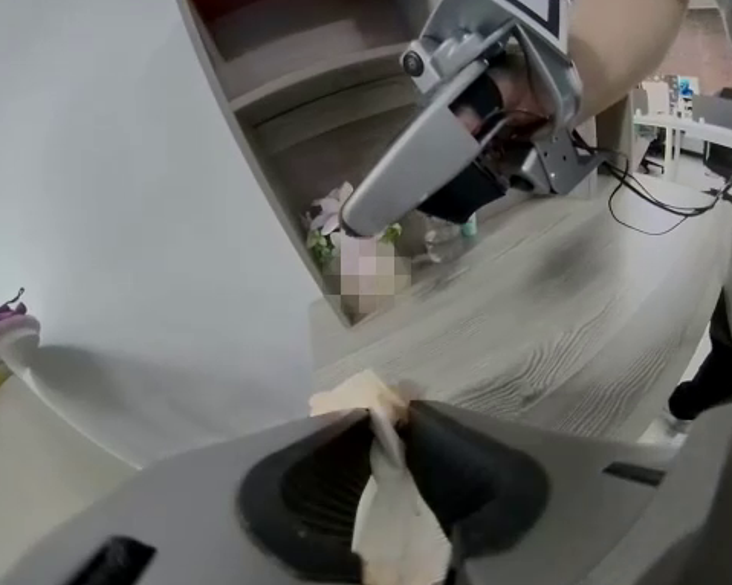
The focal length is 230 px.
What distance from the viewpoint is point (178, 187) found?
294 millimetres

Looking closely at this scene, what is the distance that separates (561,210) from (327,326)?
20.72 inches

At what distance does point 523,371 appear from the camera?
7.79 inches

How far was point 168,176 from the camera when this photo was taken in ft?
0.922

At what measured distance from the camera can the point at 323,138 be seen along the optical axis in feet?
1.004

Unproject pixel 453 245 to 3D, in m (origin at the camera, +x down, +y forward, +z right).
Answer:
(-0.088, 0.406, 0.161)

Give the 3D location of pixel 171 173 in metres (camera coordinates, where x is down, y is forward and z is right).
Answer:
(-0.190, 0.281, -0.310)

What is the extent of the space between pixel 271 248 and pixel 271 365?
0.918 feet

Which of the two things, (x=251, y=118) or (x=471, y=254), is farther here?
(x=471, y=254)

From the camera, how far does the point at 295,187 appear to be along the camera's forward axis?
1.099 ft

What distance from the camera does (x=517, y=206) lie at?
1.491ft

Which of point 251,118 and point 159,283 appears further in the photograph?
point 159,283

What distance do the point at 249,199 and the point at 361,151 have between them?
196 millimetres

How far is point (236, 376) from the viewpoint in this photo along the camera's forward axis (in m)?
0.491

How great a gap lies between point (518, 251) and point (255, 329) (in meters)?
0.519

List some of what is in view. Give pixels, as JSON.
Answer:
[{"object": "pack", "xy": [396, 509]}]

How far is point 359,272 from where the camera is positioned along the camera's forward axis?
30.2 cm

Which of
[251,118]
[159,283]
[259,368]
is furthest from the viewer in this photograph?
[259,368]
